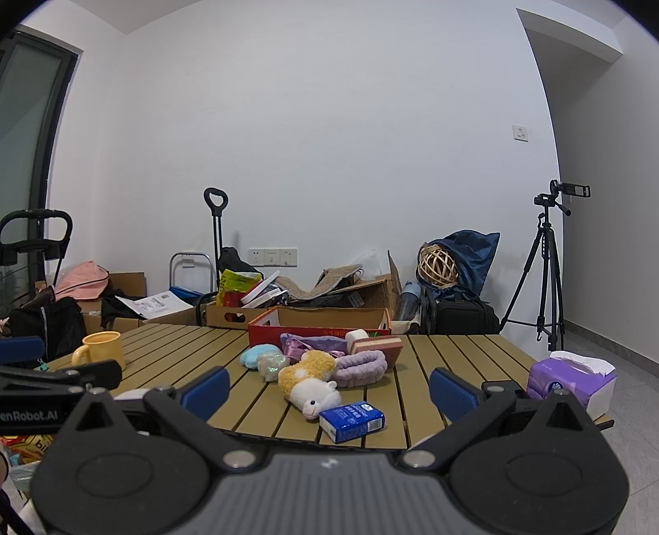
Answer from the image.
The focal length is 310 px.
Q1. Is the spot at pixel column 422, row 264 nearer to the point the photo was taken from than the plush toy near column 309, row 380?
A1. no

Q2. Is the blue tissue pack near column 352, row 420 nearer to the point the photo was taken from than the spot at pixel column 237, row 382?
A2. yes

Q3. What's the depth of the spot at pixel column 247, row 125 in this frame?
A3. around 1379 mm

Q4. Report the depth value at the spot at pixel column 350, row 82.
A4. around 1274 mm

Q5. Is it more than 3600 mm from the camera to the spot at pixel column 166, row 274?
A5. no

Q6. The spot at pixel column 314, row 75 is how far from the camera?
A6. around 1291 mm

